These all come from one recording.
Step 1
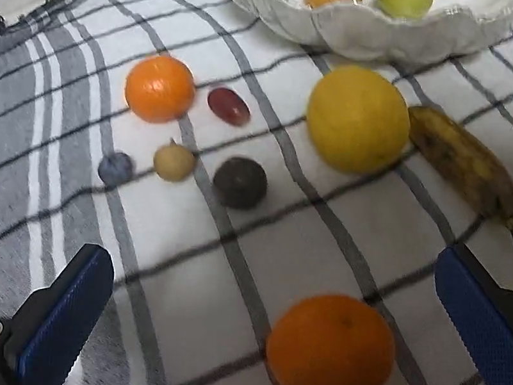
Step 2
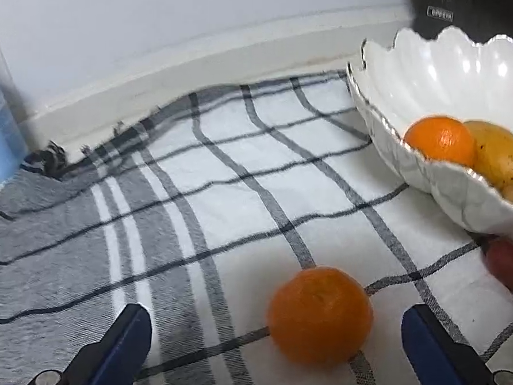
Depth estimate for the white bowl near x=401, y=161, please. 0.184m
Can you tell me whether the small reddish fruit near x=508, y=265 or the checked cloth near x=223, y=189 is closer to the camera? the small reddish fruit
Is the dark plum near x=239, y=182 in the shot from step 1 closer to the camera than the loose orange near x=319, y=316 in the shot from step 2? no
